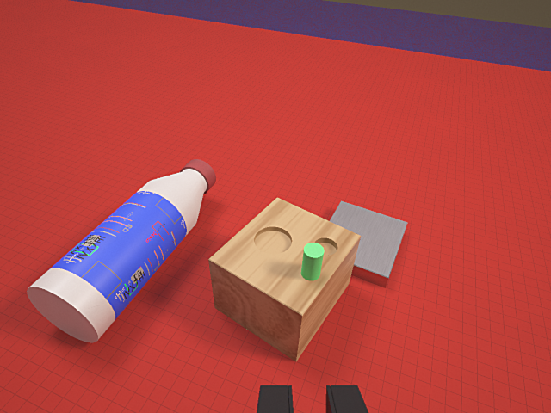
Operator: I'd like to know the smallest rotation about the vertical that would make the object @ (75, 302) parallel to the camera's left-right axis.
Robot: Approximately 68 degrees.
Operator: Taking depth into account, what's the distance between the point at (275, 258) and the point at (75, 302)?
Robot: Approximately 5 in.
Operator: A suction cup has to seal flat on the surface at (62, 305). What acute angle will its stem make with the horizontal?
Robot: Approximately 0 degrees.
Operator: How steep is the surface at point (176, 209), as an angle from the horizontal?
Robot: Approximately 51 degrees.
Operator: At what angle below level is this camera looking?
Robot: Approximately 41 degrees.
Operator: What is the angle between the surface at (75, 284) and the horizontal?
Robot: Approximately 22 degrees.
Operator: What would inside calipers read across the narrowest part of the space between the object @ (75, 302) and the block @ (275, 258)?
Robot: Approximately 2 in.
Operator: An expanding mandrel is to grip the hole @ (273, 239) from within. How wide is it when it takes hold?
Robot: Approximately 1 in.
